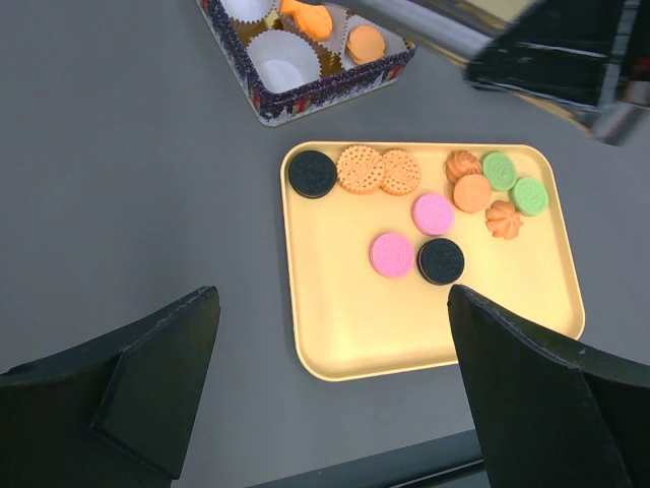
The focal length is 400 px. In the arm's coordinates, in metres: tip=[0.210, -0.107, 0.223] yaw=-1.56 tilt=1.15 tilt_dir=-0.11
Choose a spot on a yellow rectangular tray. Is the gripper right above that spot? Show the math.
Yellow rectangular tray: pixel (336, 346)
Spot straight below the gripper: (275, 327)
Gap right in the image ≈ 0.055 m
Gap up in the image ≈ -0.016 m
Image right, in the arm's axes = (cos(yaw), sin(yaw)) = (cos(-1.56), sin(-1.56)) = (0.011, -1.000)
Image up, in the arm's axes = (-sin(yaw), cos(yaw)) = (1.000, 0.011)
Move = gap right * image right + gap up * image up = 0.055 * (0.011, -1.000) + (-0.016) * (1.000, 0.011) = (-0.015, -0.055) m
Goal = tip + move = (0.210, -0.107) + (-0.015, -0.055) = (0.195, -0.162) m
Distance to move = sqrt((-0.015)^2 + (-0.055)^2) = 0.057 m
Lined up (within 0.02 m)? 0.057 >= 0.02, so no
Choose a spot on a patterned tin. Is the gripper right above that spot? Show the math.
Patterned tin: pixel (306, 97)
Spot straight below the gripper: (275, 327)
Gap right in the image ≈ 0.015 m
Gap up in the image ≈ 0.204 m
Image right, in the arm's axes = (cos(yaw), sin(yaw)) = (cos(-1.56), sin(-1.56)) = (0.011, -1.000)
Image up, in the arm's axes = (-sin(yaw), cos(yaw)) = (1.000, 0.011)
Move = gap right * image right + gap up * image up = 0.015 * (0.011, -1.000) + 0.204 * (1.000, 0.011) = (0.204, -0.013) m
Goal = tip + move = (0.210, -0.107) + (0.204, -0.013) = (0.414, -0.120) m
Distance to move = sqrt(0.204^2 + (-0.013)^2) = 0.204 m
Lined up (within 0.02 m)? 0.204 >= 0.02, so no
